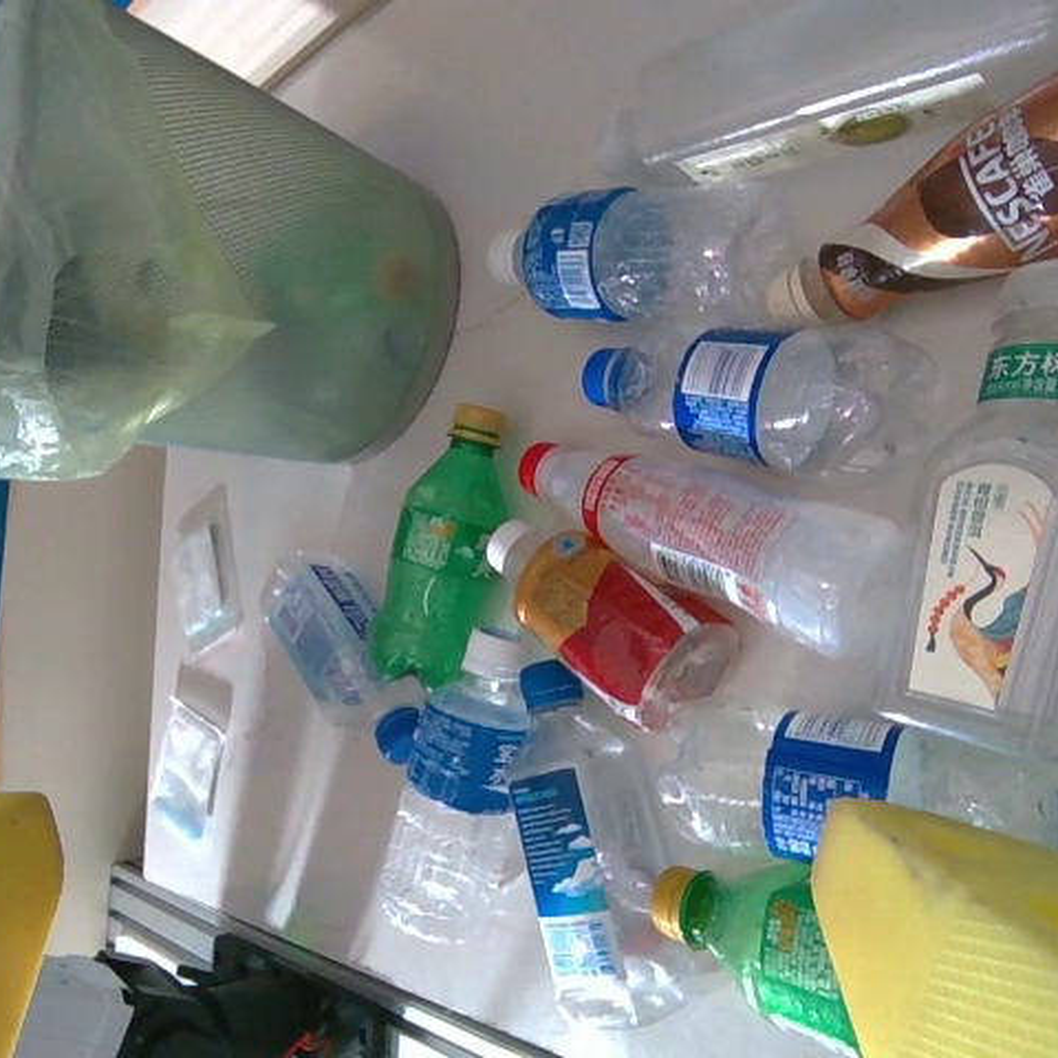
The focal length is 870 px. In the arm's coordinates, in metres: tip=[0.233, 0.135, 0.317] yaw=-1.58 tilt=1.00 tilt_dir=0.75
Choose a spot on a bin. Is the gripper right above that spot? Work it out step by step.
Bin: pixel (278, 265)
Spot straight below the gripper: (1031, 749)
Offset right in the picture: about -0.297 m
Offset up in the picture: about 0.238 m
Picture right, in the arm's axes = (cos(yaw), sin(yaw)) = (cos(-1.58), sin(-1.58)) = (-0.009, -1.000)
Picture up, in the arm's axes = (-sin(yaw), cos(yaw)) = (1.000, -0.009)
Move = offset right * picture right + offset up * picture up = -0.297 * (-0.009, -1.000) + 0.238 * (1.000, -0.009) = (0.241, 0.295) m
New position = tip + move = (0.233, 0.135) + (0.241, 0.295) = (0.474, 0.430) m
Length of the move = sqrt(0.241^2 + 0.295^2) = 0.381 m
Lined up (within 0.02 m)? 0.381 >= 0.02, so no
